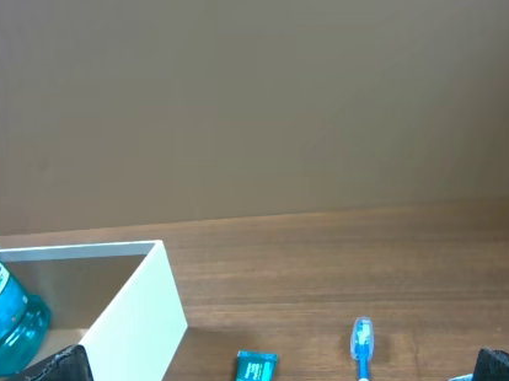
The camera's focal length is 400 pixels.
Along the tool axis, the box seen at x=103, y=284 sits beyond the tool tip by 25.2 centimeters.
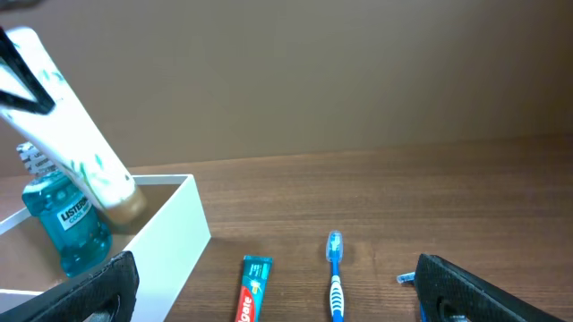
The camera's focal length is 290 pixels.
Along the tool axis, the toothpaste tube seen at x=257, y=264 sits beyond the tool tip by 18.3 centimeters.
